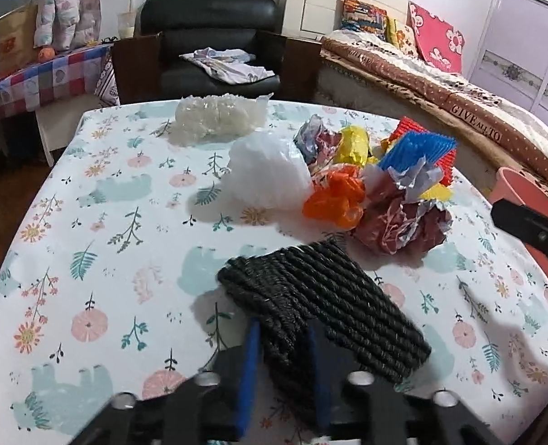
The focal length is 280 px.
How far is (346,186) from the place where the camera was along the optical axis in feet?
0.59

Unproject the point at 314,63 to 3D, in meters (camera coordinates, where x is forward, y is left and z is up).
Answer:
(1.164, -0.181, 0.763)

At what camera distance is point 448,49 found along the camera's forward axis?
1805 mm

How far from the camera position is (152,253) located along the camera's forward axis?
165 millimetres

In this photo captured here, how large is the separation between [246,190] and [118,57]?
43.52 inches

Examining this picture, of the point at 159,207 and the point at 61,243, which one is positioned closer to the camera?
the point at 61,243

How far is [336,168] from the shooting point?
20.4 cm

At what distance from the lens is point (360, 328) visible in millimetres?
124

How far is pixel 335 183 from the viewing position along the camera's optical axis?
0.18 metres

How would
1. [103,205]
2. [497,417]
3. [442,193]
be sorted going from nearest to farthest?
[497,417]
[103,205]
[442,193]

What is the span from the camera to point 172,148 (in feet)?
0.87

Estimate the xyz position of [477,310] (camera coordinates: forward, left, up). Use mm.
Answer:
(162, -154, -61)

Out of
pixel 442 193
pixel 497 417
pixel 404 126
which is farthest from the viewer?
pixel 404 126

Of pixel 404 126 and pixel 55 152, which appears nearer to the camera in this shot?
pixel 404 126

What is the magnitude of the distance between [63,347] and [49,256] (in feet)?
0.24

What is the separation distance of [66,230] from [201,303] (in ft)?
0.41

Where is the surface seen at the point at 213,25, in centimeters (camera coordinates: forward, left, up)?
(128.3, 35.4, 114.9)

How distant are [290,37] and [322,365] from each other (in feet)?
4.30

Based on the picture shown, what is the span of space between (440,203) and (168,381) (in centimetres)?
20.4

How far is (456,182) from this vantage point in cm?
31.6

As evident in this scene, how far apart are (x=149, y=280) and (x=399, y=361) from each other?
0.467 feet

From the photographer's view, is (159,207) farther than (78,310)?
Yes

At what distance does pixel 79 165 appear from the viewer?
0.22m
